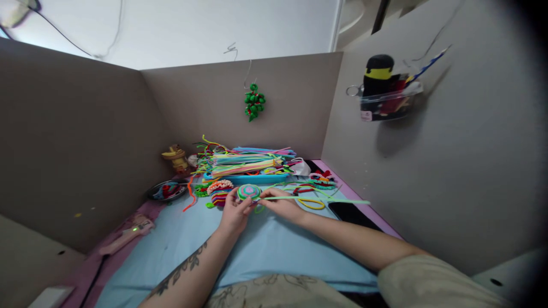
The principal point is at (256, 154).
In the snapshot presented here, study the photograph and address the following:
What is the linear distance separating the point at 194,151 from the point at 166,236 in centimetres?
54.1

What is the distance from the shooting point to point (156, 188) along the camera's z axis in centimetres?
53.2

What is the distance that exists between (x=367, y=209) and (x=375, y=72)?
473 millimetres

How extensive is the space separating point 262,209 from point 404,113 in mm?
477

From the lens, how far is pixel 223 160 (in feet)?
1.844

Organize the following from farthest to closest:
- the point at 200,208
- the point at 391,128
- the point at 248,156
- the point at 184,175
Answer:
the point at 184,175 → the point at 248,156 → the point at 200,208 → the point at 391,128

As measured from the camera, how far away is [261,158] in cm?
61.6

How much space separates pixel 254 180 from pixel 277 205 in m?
0.222

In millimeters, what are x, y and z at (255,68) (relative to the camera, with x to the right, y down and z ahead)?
(-3, -454, 536)

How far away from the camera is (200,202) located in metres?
0.490

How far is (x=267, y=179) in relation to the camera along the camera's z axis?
0.555m

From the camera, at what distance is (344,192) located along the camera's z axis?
1.649ft

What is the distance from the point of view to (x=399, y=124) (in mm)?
305

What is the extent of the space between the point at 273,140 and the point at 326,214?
0.557 meters

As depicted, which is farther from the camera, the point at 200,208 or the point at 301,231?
the point at 200,208

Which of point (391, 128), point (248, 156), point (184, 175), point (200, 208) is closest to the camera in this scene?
point (391, 128)

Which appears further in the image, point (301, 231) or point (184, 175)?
point (184, 175)

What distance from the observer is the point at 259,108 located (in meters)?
0.526

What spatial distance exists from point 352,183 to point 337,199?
10.1 cm

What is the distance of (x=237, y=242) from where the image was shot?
0.339 m

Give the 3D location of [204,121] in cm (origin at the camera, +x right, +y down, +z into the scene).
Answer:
(-26.1, -21.8, 68.1)

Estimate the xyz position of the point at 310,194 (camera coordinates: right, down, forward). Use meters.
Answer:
(0.199, 0.199, 0.499)

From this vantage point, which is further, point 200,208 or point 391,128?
point 200,208
